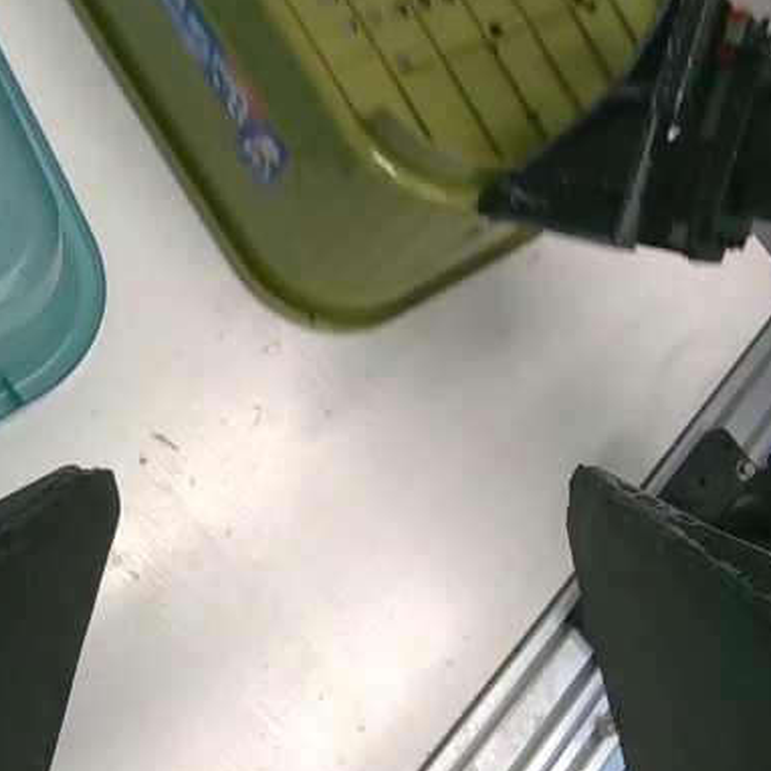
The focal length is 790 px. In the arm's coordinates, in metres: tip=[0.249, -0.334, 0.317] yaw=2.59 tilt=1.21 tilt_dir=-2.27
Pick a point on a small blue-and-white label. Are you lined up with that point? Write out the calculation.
Small blue-and-white label: pixel (263, 154)
Spot straight below the gripper: (123, 578)
Error right in the image ~ 0.039 m
Error up in the image ~ 0.207 m
Image right, in the arm's axes = (cos(yaw), sin(yaw)) = (cos(2.59), sin(2.59)) = (-0.852, 0.524)
Image up, in the arm's axes = (-sin(yaw), cos(yaw)) = (-0.524, -0.852)
Move = error right * image right + error up * image up = 0.039 * (-0.852, 0.524) + 0.207 * (-0.524, -0.852) = (-0.142, -0.156) m
Target = tip + move = (0.249, -0.334) + (-0.142, -0.156) = (0.107, -0.490) m
Distance to move = sqrt((-0.142)**2 + (-0.156)**2) = 0.211 m
Lined up (within 0.02 m)? 0.211 >= 0.02, so no
